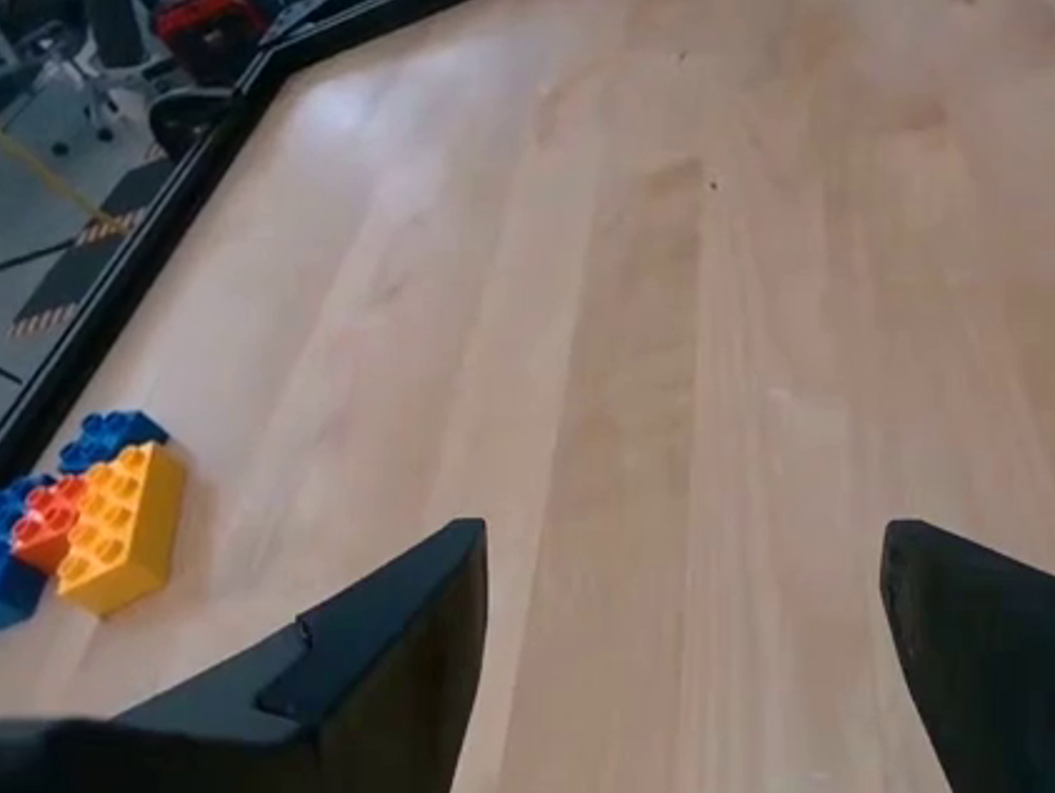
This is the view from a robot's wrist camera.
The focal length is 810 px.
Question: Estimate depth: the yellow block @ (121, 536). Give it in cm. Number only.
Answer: 30.2

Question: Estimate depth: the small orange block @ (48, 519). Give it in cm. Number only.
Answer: 32.9

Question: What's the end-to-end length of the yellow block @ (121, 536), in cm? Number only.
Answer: 7.0

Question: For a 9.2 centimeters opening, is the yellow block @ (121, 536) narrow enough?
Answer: Yes

